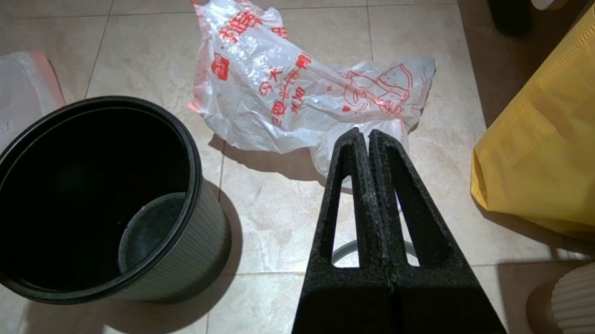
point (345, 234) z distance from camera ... 70.0 cm.
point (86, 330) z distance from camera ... 68.0 cm.
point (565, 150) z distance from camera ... 50.5 cm.
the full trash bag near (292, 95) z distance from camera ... 61.6 cm.
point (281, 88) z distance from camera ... 60.5 cm.
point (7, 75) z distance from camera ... 89.0 cm.
